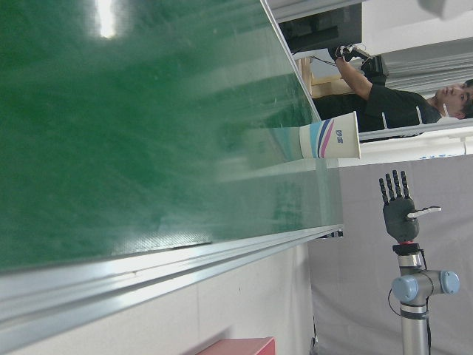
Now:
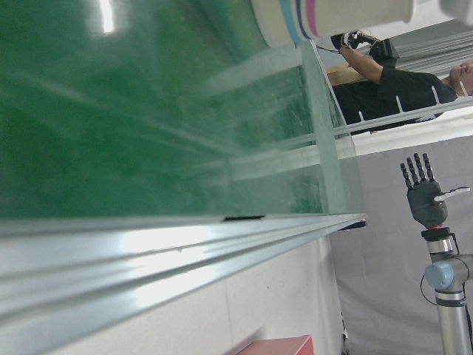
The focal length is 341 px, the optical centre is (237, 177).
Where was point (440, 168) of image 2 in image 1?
[417, 185]
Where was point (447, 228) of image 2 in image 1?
[417, 244]
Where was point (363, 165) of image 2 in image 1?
[346, 176]
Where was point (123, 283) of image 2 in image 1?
[88, 299]
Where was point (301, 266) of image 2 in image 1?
[276, 271]
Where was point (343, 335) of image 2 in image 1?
[313, 338]
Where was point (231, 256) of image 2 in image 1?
[178, 276]
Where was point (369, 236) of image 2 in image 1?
[345, 245]
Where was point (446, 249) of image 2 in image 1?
[414, 264]
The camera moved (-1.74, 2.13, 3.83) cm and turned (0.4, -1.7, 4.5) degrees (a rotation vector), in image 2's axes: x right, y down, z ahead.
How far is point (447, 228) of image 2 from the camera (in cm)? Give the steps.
Match in image 1: (417, 244)
Lens distortion: small
With the camera's turn undone = (417, 244) rotated by (-0.4, 1.7, -4.5) degrees = (435, 233)
Parallax in x = 435 - 447 = -12 px
Pixels from centre = 435 - 237 = 198 px
Depth = (focal length * move right - pixels from centre * move ahead) / parallax = (341 * (-1.74) - 198 * 3.83) / (-12) = (-593.34 - 758.34) / (-12) = -1351.68 / (-12) = 112.6 cm
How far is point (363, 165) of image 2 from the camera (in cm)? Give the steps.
Match in image 1: (346, 176)
Lens distortion: small
With the camera's turn undone = (346, 176) rotated by (-0.4, 1.7, -4.5) degrees = (357, 169)
Parallax in x = 357 - 363 = -6 px, too small to triangulate
Depth ≈ 156.8 cm
